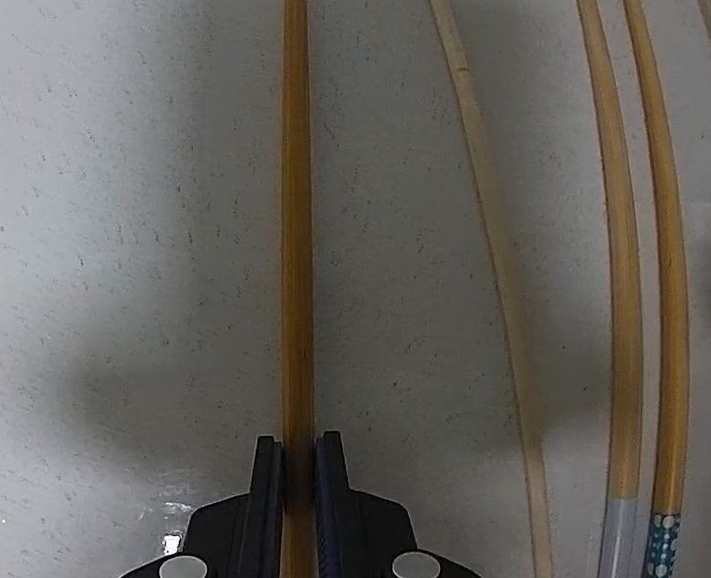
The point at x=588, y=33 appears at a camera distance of six inches.
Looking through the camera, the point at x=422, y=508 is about five inches away.
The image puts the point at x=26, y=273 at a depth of five inches.
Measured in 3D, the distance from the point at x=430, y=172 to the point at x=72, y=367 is four inches.
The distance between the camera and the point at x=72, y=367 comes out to five inches.
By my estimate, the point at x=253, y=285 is five inches from the camera.
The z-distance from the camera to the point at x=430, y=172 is five inches.
